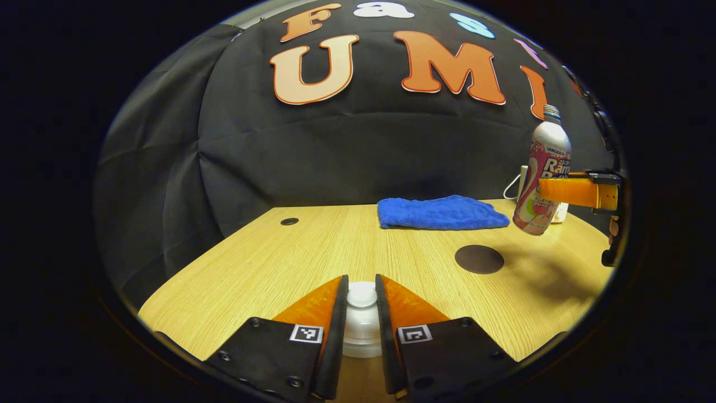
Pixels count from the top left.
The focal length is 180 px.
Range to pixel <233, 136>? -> 49.8 cm.
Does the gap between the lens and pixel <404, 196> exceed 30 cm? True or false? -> True.
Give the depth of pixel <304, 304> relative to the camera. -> 9.7 cm.
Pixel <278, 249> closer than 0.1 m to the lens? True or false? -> False.
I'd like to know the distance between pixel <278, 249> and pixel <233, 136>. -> 51.4 cm.
